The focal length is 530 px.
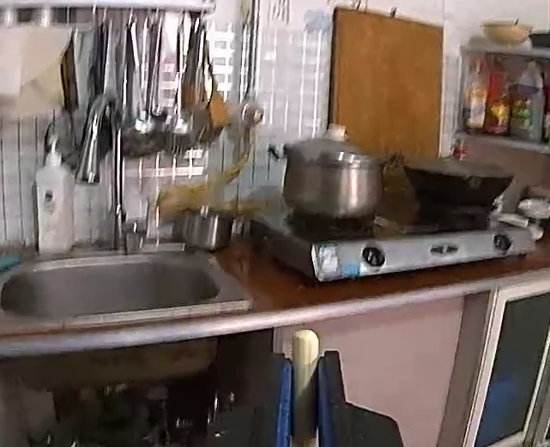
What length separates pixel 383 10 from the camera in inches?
62.96

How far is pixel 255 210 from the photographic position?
1438 mm

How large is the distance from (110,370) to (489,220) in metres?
1.059

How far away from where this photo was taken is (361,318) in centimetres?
113.1

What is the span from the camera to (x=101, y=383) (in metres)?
0.966

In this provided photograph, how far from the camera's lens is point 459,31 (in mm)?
1747

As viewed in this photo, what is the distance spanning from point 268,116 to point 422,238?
58.9 centimetres

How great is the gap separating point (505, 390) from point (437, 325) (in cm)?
36.4

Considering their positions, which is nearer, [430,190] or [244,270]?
[244,270]

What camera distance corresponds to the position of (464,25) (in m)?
1.751

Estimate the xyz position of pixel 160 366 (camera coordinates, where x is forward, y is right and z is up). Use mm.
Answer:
(1004, -229, -281)

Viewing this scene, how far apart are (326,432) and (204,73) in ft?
4.484

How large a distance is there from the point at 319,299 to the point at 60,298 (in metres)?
0.524

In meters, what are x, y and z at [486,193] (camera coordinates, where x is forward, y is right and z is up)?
(1.345, 0.568, 0.084)

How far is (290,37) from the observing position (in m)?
1.491

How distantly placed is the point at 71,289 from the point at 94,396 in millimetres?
493

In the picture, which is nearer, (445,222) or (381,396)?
(381,396)

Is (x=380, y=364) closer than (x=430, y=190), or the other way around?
(x=380, y=364)

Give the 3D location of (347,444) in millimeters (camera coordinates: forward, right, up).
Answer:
(83, 12, -37)

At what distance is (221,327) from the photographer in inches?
36.34

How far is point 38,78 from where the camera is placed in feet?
3.622

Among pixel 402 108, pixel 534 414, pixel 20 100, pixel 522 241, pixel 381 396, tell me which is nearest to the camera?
pixel 20 100

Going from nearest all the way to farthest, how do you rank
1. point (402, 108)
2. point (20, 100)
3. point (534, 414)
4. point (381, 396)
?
point (20, 100) < point (381, 396) < point (534, 414) < point (402, 108)
